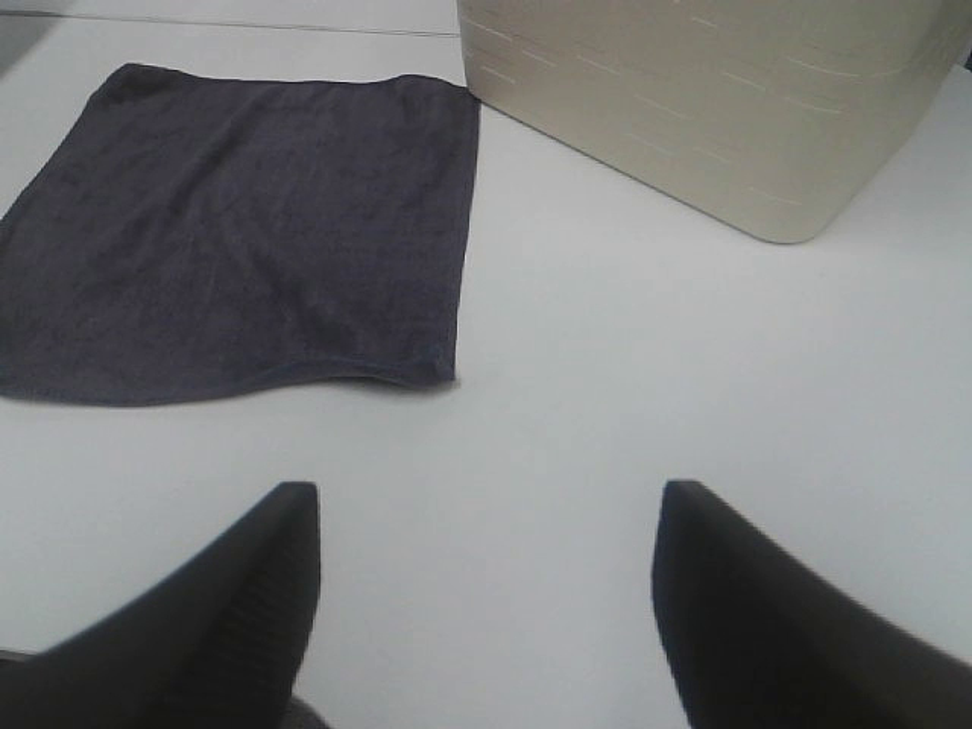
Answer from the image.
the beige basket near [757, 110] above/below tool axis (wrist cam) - up by 4 centimetres
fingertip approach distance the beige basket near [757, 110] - 37 centimetres
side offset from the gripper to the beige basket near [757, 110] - right by 17 centimetres
